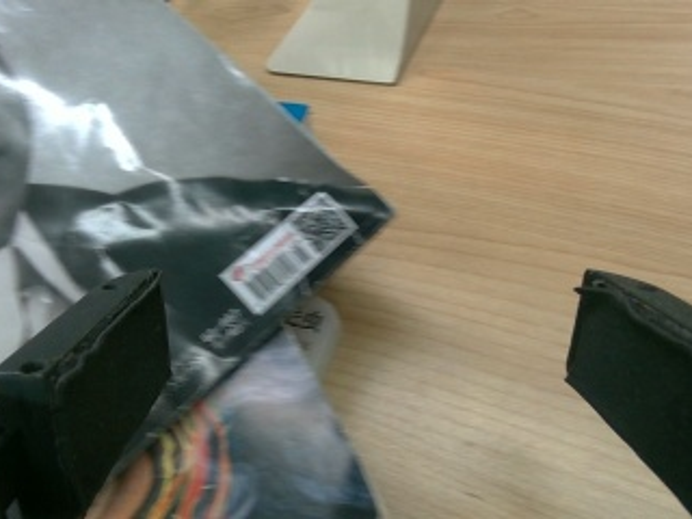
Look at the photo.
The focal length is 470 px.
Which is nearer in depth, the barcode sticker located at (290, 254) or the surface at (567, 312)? The nearer one is the barcode sticker located at (290, 254).
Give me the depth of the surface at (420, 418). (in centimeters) I'd estimate 15.5 centimeters.
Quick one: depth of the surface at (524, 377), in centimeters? About 15.7 centimeters.
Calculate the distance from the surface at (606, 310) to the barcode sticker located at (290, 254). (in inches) roughly 3.1 inches
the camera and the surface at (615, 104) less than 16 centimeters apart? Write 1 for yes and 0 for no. 0
